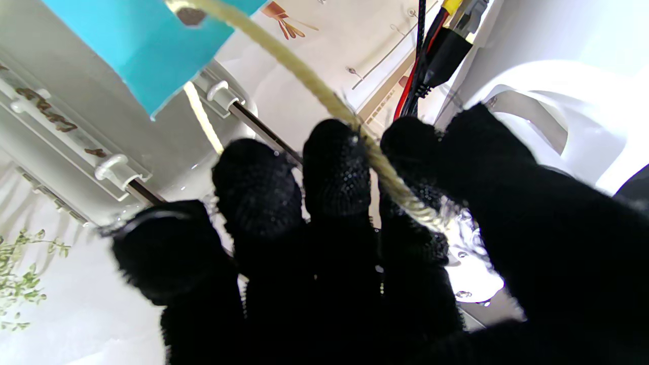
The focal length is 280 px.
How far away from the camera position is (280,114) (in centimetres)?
56.0

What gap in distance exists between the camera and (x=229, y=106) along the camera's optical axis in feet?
0.799

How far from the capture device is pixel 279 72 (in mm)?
586

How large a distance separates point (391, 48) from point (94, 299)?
2.597ft

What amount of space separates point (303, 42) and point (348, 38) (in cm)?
12.4

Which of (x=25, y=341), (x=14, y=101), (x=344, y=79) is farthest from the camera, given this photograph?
(x=344, y=79)

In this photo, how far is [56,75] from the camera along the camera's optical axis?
20.1 centimetres

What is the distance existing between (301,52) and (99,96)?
0.475 m

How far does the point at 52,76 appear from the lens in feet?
0.657

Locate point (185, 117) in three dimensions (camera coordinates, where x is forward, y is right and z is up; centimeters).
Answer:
(23.3, -11.6, 5.8)

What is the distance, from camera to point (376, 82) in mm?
668

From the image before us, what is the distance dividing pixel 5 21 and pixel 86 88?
0.075 m

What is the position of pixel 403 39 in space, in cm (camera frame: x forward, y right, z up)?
(76.3, 22.4, 40.9)

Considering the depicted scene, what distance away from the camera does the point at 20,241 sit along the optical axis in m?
0.336

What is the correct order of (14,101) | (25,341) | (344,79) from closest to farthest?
(14,101)
(25,341)
(344,79)

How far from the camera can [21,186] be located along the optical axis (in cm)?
35.1

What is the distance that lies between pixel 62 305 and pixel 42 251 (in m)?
0.073

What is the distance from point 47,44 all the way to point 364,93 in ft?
1.788

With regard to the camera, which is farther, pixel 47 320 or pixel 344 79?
pixel 344 79

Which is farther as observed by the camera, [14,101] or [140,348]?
[140,348]

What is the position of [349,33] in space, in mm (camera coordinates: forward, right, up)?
(684, 68, 382)

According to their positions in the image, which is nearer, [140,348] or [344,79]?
[140,348]

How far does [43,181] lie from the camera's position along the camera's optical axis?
0.202m
